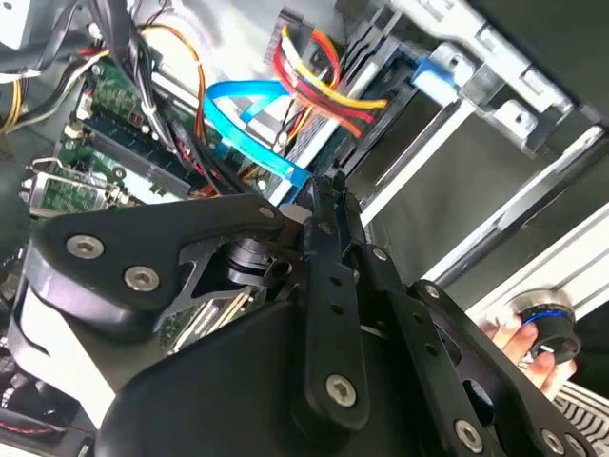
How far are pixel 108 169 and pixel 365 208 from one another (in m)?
0.251

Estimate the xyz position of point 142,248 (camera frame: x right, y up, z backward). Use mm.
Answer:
(-32, -4, -76)

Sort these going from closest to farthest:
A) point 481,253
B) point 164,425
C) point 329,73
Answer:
point 164,425
point 481,253
point 329,73

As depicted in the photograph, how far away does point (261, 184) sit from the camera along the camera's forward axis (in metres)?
0.269

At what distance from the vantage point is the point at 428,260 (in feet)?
0.749

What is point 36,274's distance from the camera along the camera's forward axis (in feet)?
0.211

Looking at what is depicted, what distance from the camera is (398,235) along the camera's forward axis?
0.273 metres

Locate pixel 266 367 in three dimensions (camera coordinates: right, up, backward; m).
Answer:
(-0.006, -0.026, -0.068)

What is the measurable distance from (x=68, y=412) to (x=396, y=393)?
332 millimetres

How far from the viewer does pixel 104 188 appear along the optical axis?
1.067ft

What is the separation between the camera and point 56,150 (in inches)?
12.67

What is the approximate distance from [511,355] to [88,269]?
0.414 meters

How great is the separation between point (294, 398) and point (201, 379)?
0.62 inches

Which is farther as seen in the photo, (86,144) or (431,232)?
(86,144)

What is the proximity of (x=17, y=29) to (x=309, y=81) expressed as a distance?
109 mm

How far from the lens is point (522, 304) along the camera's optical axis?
0.397 metres

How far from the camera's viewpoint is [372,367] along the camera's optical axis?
0.264 ft

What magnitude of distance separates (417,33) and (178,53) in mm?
199

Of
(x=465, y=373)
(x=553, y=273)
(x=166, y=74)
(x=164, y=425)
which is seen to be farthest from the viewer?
(x=553, y=273)

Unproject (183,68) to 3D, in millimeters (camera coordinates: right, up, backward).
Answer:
(-92, 122, -290)

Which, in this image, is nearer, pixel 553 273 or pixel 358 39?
pixel 358 39

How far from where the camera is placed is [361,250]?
0.126 metres

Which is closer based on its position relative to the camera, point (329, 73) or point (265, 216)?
point (265, 216)
